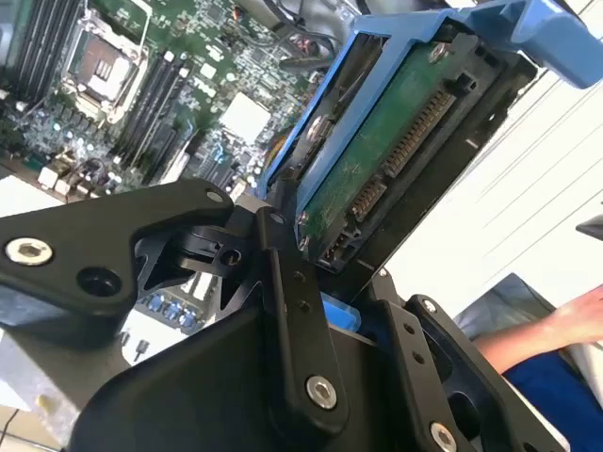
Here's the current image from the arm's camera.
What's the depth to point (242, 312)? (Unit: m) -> It's roughly 0.08 m from the lens.
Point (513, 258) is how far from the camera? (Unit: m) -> It's 0.57 m away.
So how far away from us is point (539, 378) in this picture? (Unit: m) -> The depth is 0.93 m.
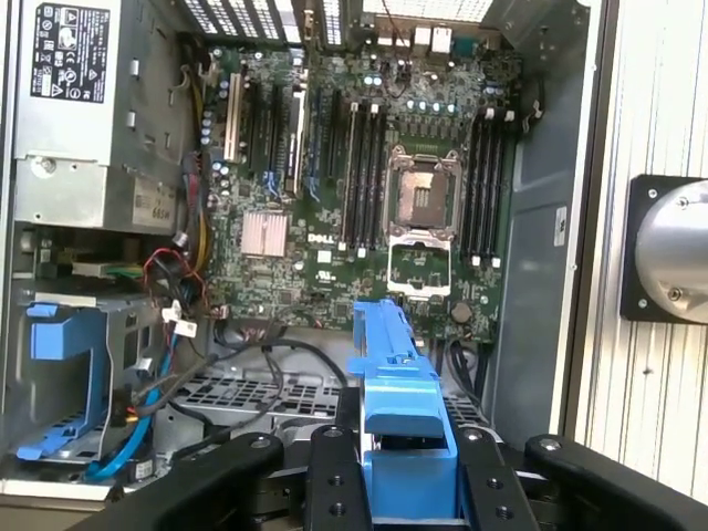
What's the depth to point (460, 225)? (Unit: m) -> It's roughly 0.45 m from the lens.
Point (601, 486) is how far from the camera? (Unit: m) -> It's 0.09 m away.
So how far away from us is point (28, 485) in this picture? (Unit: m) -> The depth is 0.31 m.
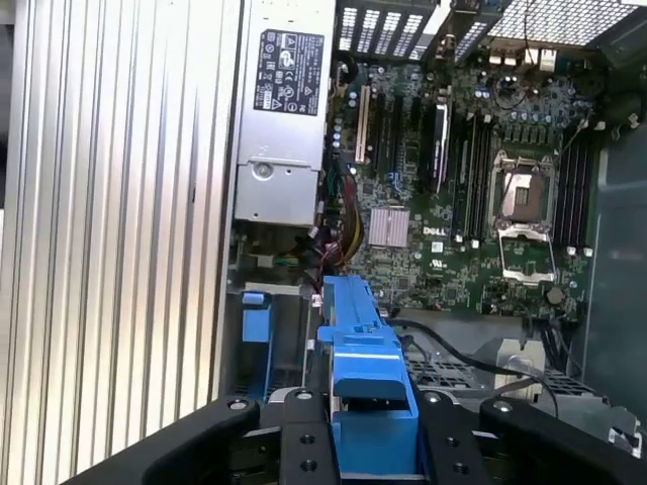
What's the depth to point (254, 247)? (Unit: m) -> It's roughly 0.37 m from the lens.
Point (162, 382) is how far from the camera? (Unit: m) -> It's 0.49 m away.
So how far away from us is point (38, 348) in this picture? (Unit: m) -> The depth is 0.48 m.
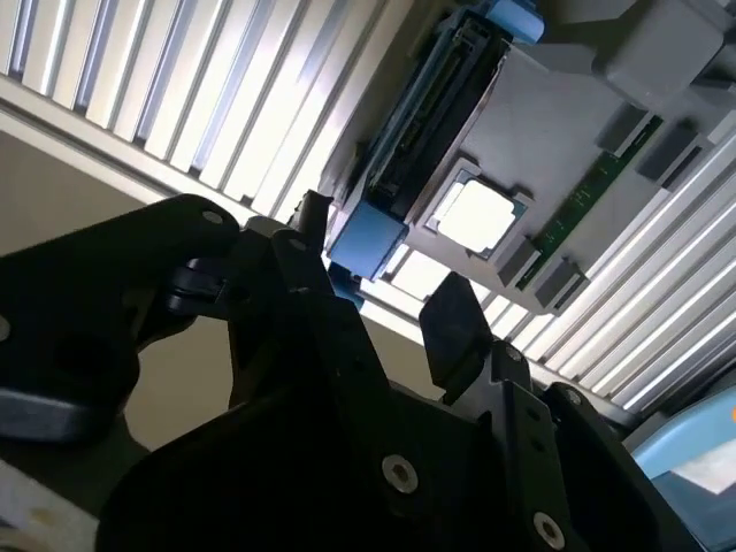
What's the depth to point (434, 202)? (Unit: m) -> It's roughly 0.31 m from the lens.
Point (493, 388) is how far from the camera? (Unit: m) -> It's 0.10 m away.
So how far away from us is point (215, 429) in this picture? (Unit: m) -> The depth is 0.07 m.
